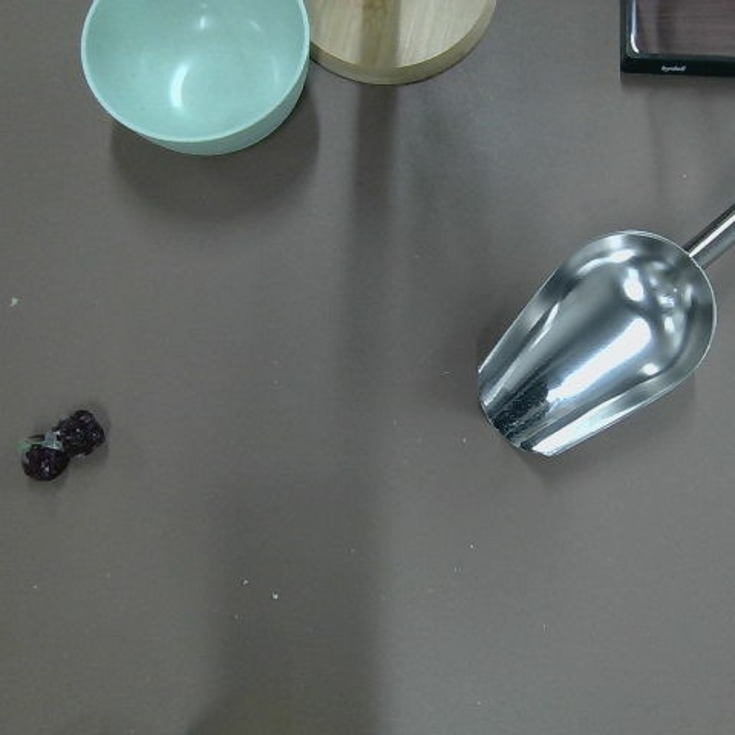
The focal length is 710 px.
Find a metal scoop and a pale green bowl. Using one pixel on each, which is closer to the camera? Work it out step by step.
Metal scoop: pixel (607, 345), depth: about 41.9 cm
Pale green bowl: pixel (195, 63), depth: about 46.6 cm
Depths: 41.9 < 46.6
Closer to the camera: metal scoop
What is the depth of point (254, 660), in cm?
40.7
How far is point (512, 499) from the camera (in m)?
0.43
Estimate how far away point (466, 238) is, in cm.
45.6
